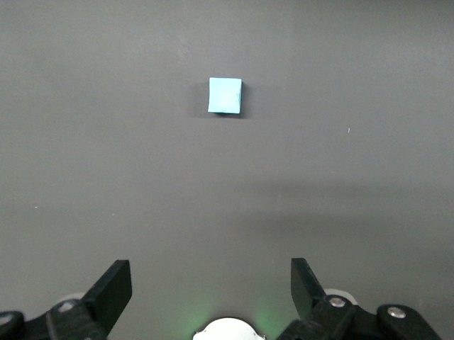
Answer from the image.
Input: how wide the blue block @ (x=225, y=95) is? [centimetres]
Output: 6.0 centimetres
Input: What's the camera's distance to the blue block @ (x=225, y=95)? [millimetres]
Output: 500 millimetres
